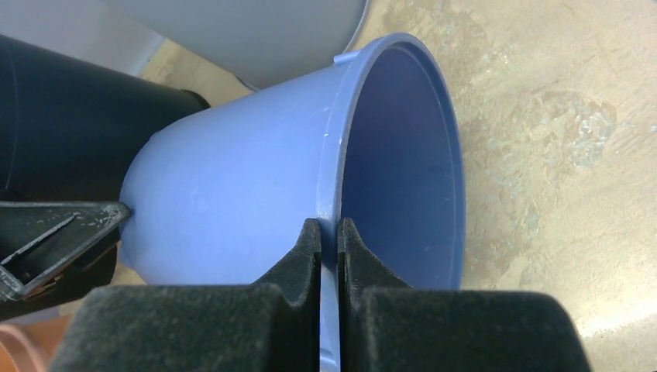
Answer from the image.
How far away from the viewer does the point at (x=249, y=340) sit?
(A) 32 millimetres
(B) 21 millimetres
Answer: A
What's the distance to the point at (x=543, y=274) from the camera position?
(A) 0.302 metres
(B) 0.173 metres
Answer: A
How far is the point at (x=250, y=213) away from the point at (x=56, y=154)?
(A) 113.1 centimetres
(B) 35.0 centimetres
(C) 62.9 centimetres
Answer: B
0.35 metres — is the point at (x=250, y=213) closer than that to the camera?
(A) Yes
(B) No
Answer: A
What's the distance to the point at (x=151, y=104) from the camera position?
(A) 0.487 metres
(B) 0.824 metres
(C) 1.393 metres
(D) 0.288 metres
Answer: A
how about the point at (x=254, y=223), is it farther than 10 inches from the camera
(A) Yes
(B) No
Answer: B
